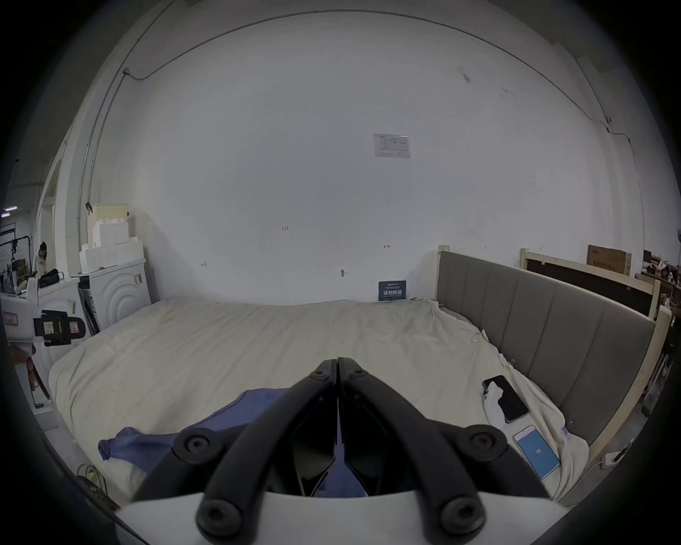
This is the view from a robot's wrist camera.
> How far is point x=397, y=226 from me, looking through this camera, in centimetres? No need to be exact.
116 centimetres
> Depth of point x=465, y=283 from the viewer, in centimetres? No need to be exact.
79 centimetres
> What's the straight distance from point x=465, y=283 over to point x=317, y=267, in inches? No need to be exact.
32 inches
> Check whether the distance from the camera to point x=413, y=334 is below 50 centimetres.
no
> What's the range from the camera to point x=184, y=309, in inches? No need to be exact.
41 inches
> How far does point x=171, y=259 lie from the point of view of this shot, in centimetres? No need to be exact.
121 centimetres
